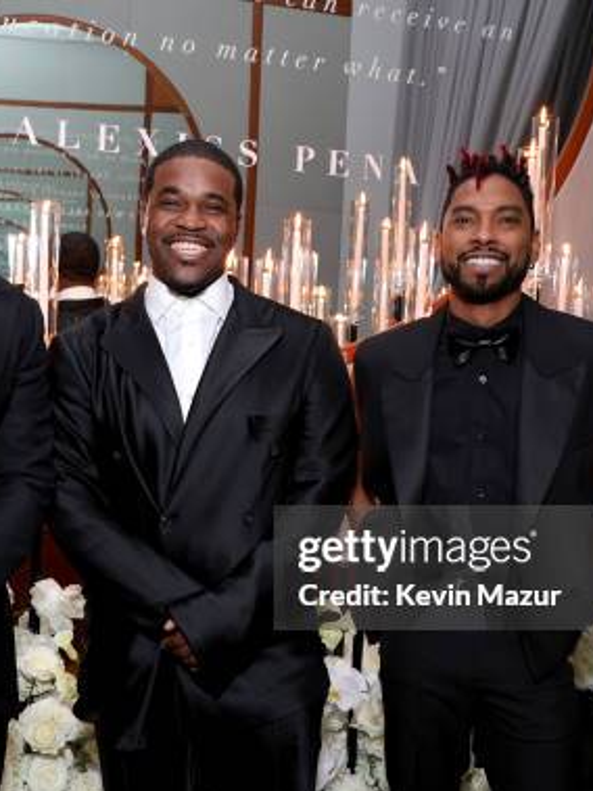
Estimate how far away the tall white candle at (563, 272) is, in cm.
308.0
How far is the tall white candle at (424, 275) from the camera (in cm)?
375.8
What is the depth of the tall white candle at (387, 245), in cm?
334.8
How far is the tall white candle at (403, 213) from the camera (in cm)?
323.1
